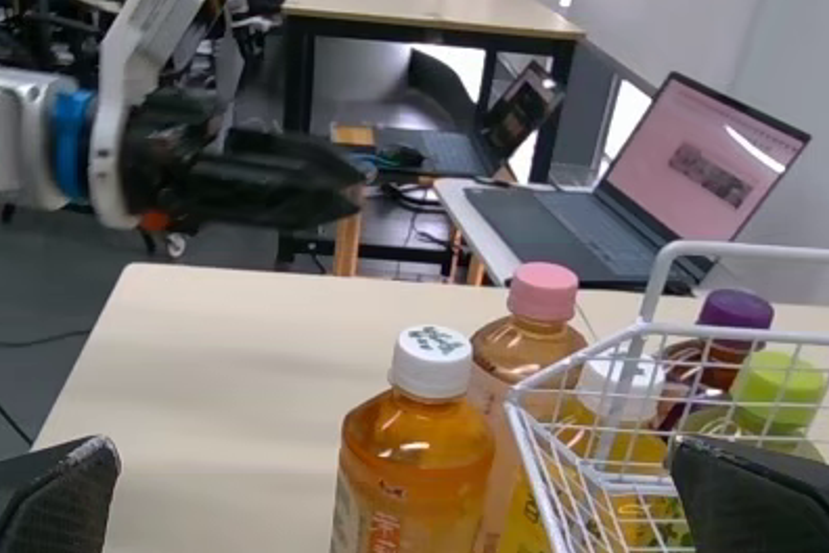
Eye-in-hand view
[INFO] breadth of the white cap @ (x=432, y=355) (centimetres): 3.1
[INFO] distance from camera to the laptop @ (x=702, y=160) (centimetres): 104.4
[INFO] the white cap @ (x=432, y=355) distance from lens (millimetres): 329
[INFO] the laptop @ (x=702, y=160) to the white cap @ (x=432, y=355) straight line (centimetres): 88.7
